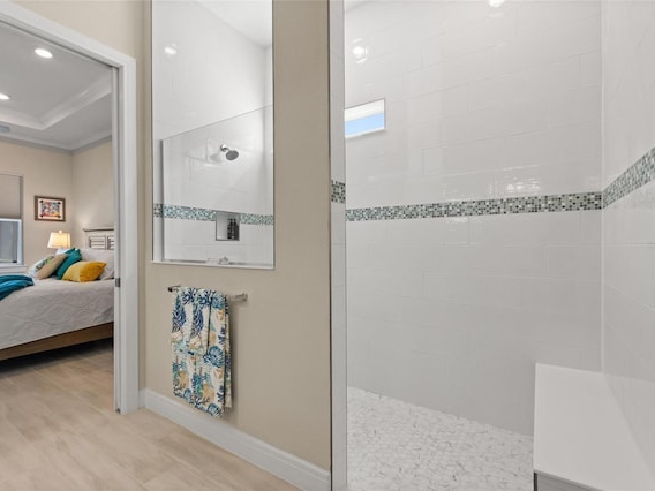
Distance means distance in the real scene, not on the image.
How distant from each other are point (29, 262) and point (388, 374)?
20.1 ft

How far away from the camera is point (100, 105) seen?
4.03 m

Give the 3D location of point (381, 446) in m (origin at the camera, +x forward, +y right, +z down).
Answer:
(1.79, 0.29, 1.08)

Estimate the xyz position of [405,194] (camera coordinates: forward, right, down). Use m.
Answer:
(2.29, 0.53, -0.35)

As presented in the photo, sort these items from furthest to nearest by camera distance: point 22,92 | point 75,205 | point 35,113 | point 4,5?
point 75,205 → point 35,113 → point 22,92 → point 4,5

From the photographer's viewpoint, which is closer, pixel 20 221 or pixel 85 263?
pixel 85 263

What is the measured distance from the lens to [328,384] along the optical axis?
1.42 meters

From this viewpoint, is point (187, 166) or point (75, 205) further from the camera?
point (75, 205)

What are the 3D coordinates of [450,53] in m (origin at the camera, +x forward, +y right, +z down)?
(2.10, 0.76, -1.20)

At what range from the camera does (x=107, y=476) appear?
1524 millimetres

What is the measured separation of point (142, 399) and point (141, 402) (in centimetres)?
2

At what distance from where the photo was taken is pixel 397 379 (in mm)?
2327

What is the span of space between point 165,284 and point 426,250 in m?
1.72

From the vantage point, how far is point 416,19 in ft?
7.27

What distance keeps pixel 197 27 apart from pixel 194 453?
8.72ft

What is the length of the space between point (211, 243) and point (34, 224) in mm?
5301

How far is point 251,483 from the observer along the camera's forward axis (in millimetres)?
1502

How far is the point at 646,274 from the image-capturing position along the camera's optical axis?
3.41ft

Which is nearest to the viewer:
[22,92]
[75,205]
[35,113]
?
[22,92]

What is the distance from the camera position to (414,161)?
7.38 feet

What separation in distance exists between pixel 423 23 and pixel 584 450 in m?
2.38

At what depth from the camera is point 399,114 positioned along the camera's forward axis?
7.53 feet
